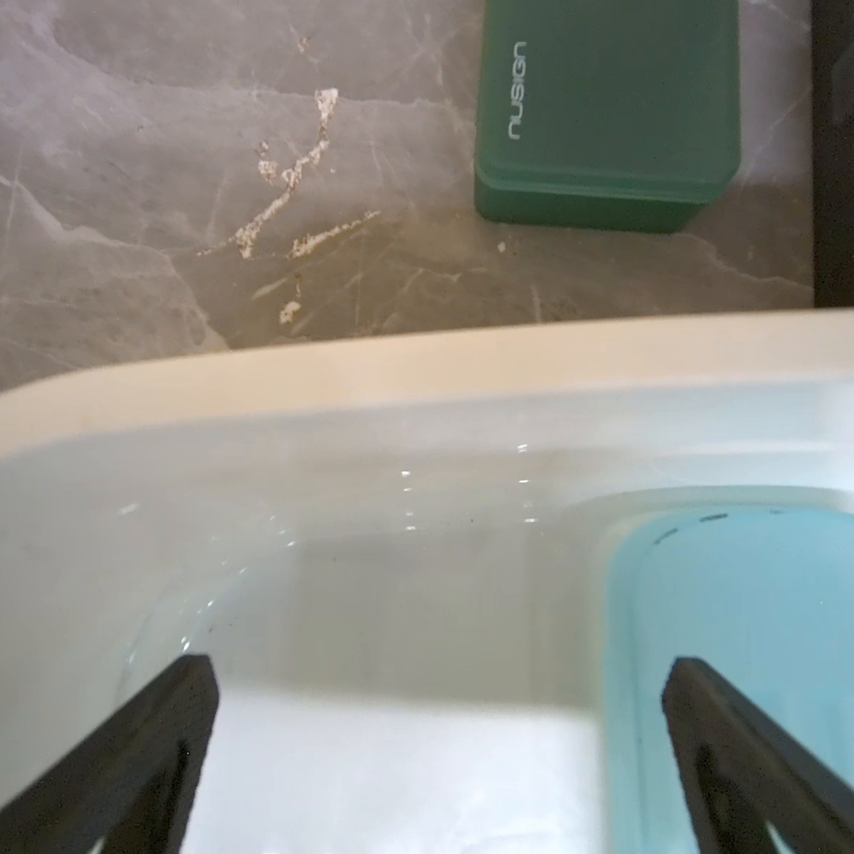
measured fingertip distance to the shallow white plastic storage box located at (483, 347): 7 cm
